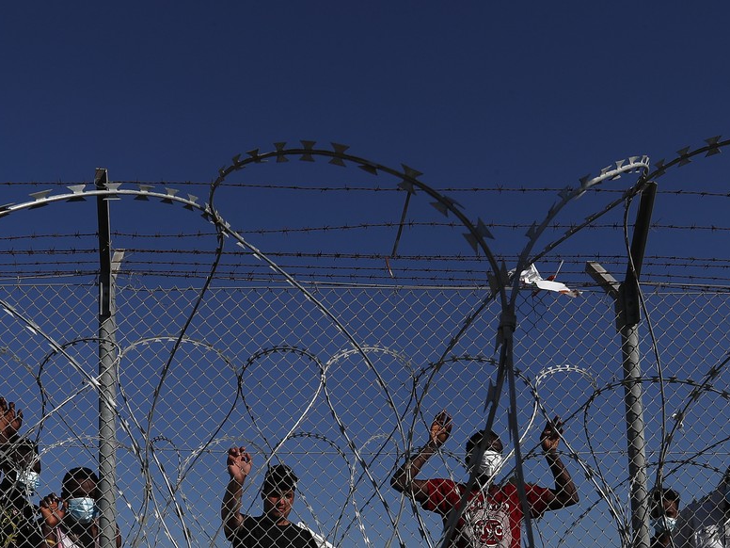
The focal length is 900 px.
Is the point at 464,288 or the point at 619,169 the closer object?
the point at 619,169

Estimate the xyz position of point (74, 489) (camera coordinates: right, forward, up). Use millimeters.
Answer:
(-1420, 4418, -1052)

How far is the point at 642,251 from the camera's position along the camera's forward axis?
422cm

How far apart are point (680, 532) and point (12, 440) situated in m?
3.29

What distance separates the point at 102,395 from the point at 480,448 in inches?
72.0

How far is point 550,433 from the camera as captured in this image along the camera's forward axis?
407 cm

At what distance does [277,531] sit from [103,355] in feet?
3.93

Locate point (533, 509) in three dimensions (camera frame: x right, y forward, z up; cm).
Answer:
(82, 439, -115)

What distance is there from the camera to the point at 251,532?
13.0ft

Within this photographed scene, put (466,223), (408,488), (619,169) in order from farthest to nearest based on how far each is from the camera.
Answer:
(408,488), (619,169), (466,223)

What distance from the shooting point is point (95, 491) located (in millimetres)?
3802

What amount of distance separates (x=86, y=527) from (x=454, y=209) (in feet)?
10.2

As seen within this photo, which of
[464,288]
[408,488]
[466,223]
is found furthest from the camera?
[464,288]

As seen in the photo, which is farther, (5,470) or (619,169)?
(5,470)

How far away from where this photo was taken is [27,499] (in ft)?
11.7

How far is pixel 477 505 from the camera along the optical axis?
4118mm

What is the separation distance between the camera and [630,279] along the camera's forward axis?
14.0 feet

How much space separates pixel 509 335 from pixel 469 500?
166 centimetres

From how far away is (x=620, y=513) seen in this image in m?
3.73

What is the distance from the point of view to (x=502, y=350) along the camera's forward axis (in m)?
2.58

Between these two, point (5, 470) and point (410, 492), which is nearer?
point (410, 492)

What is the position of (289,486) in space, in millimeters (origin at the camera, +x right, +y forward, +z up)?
(-350, 4166, -980)

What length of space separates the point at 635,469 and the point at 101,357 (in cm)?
233
